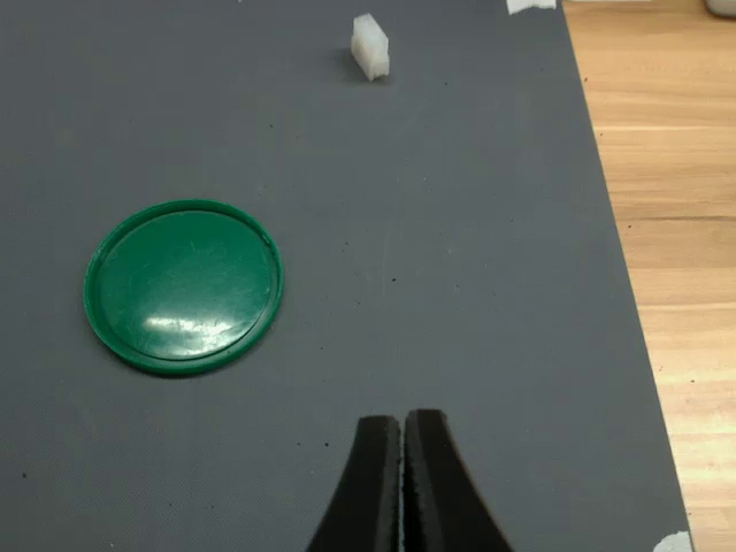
Operator: what's the camera-frame offset from the green lid at 185,281 to the white terminal at 369,43 (left/right, up/down, forward/back)?
1. right by 8 cm, then down by 13 cm, then forward by 6 cm
2. left by 8 cm, then down by 13 cm, then forward by 6 cm
3. right by 8 cm, then up by 13 cm, then forward by 6 cm
4. left by 8 cm, then up by 13 cm, then forward by 6 cm
Robot: 3
Operator: Is the green lid too wide for the robot's fingers, which open to 3.5 cm?
1. Yes
2. No
Robot: 1
